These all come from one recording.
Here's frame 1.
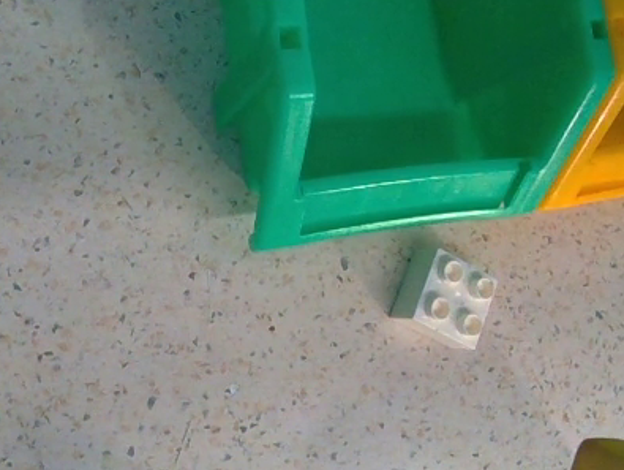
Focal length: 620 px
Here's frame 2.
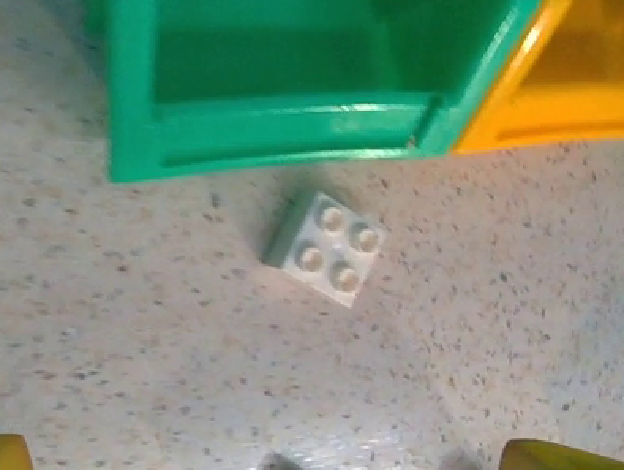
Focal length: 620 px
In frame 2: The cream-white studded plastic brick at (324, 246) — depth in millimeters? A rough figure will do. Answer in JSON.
{"estimate_mm": 223}
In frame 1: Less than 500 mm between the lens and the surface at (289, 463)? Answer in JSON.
{"estimate": true}
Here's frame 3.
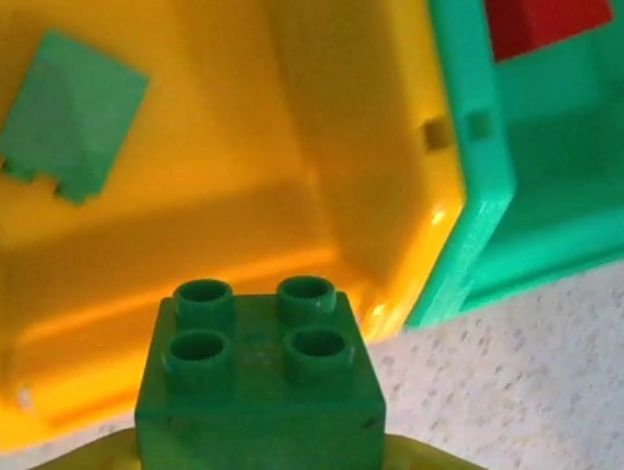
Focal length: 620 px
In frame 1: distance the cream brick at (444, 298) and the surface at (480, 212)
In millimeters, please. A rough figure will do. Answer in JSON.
{"estimate_mm": 37}
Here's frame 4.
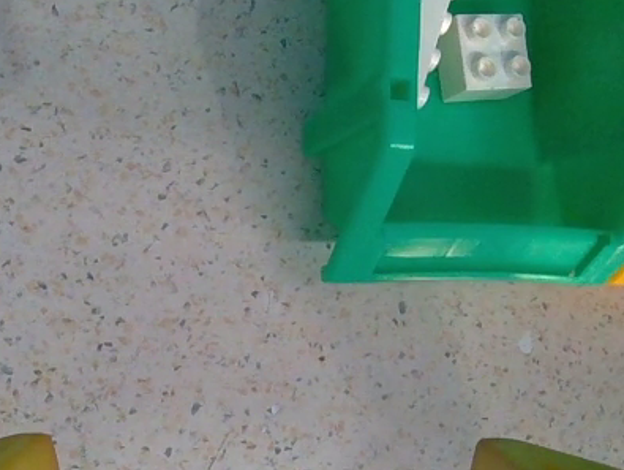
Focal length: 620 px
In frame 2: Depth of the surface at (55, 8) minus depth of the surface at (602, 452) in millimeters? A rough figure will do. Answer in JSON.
{"estimate_mm": -113}
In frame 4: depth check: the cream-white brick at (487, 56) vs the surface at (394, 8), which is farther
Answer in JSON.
{"estimate": "cream-white brick at (487, 56)"}
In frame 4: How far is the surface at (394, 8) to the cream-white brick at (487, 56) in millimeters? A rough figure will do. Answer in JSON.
{"estimate_mm": 88}
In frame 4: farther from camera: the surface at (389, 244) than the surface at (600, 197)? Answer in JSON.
{"estimate": false}
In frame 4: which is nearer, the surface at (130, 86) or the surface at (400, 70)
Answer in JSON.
{"estimate": "surface at (400, 70)"}
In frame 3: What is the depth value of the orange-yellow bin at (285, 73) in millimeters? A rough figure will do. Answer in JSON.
{"estimate_mm": 197}
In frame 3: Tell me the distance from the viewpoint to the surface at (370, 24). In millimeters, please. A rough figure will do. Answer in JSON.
{"estimate_mm": 139}
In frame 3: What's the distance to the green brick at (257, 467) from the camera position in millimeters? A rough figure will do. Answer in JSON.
{"estimate_mm": 77}
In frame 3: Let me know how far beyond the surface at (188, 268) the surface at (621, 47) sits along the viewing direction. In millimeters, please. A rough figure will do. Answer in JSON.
{"estimate_mm": 33}
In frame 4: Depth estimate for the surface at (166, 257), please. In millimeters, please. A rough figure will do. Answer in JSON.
{"estimate_mm": 232}
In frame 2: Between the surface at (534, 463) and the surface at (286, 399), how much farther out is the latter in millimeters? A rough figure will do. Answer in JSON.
{"estimate_mm": 156}
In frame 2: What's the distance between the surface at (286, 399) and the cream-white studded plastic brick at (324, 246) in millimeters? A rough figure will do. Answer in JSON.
{"estimate_mm": 64}
